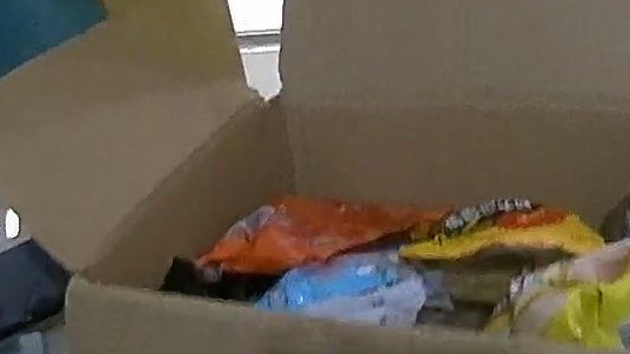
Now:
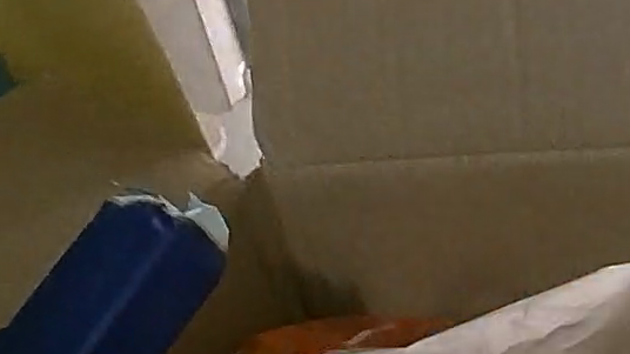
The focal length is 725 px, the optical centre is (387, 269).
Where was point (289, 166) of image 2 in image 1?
[300, 94]
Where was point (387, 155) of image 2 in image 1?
[369, 93]
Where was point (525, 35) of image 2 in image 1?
[468, 24]
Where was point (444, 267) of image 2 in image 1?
[399, 172]
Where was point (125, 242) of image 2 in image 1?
moved
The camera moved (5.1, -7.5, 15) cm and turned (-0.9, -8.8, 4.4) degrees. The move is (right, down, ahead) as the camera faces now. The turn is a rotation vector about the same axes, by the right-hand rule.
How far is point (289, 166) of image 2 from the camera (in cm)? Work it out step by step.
Match in image 1: (300, 94)
Lens distortion: small
With the camera's turn undone = (300, 94) rotated by (0.9, 8.8, -4.4) degrees = (398, 86)
Parallax in x = 398 - 289 = 109 px
Pixels from centre = 398 - 387 = 11 px
Depth = (focal length · move right - pixels from centre · move ahead) / parallax = (725 · 5.1 - 11 · 15) / 109 = (3697.5 - 165) / 109 = 3532.5 / 109 = 32.4 cm
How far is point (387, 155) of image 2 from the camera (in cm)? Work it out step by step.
Match in image 1: (369, 93)
Lens distortion: small
With the camera's turn undone = (369, 93) rotated by (0.9, 8.8, -4.4) degrees = (467, 77)
Parallax in x = 467 - 387 = 80 px
Pixels from centre = 467 - 387 = 80 px
Depth = (focal length · move right - pixels from centre · move ahead) / parallax = (725 · 5.1 - 80 · 15) / 80 = (3697.5 - 1200) / 80 = 2497.5 / 80 = 31.2 cm
